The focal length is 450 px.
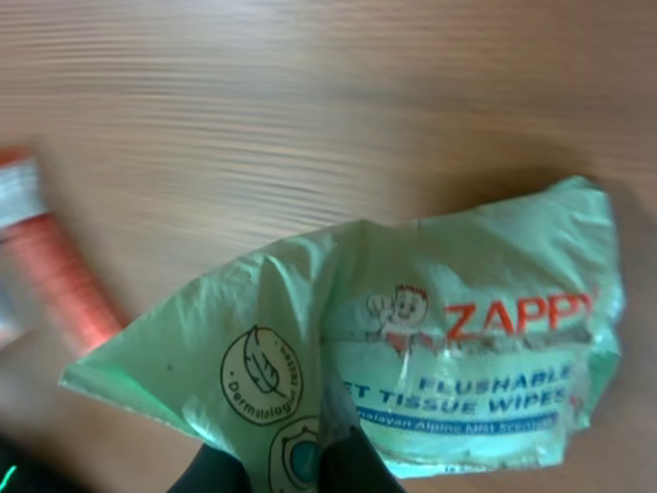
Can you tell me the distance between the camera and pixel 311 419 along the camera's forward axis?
7.5cm

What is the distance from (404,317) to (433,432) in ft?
0.092

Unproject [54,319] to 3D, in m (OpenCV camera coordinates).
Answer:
(-0.165, 0.044, 0.253)

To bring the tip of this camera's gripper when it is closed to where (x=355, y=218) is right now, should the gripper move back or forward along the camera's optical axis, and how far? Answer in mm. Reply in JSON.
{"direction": "forward", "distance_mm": 36}

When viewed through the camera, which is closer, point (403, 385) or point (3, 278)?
point (403, 385)

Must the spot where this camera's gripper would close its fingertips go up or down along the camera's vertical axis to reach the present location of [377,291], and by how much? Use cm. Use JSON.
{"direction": "up", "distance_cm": 2.5}

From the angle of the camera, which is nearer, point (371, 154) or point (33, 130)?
point (371, 154)

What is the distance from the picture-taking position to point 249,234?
15.0 centimetres

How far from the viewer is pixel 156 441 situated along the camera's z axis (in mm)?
280

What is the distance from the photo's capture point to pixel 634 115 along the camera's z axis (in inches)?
3.65

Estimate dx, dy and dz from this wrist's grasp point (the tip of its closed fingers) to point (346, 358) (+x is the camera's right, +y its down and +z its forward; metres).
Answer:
(0.012, -0.011, 0.001)

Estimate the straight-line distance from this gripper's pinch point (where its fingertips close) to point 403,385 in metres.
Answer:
0.025

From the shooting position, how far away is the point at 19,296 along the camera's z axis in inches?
10.08

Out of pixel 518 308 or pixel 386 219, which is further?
pixel 386 219

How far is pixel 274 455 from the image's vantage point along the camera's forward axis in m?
0.072

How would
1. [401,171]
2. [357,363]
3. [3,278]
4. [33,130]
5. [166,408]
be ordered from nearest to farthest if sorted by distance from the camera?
[166,408]
[357,363]
[401,171]
[33,130]
[3,278]

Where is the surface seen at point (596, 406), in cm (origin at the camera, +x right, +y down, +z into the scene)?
(7.4, 4.4, 13.0)

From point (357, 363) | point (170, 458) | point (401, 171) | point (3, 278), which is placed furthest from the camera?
point (170, 458)

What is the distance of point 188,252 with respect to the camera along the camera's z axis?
0.168 m

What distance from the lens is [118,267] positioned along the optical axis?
19.3 cm

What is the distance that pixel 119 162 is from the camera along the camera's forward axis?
0.518ft

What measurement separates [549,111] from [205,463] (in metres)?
0.095

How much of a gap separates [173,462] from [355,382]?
0.813 ft

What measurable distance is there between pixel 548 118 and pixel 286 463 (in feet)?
0.284

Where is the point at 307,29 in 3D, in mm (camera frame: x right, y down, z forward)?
(-5, -53, 108)

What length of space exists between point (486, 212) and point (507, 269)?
0.014 m

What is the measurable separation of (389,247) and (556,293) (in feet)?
0.128
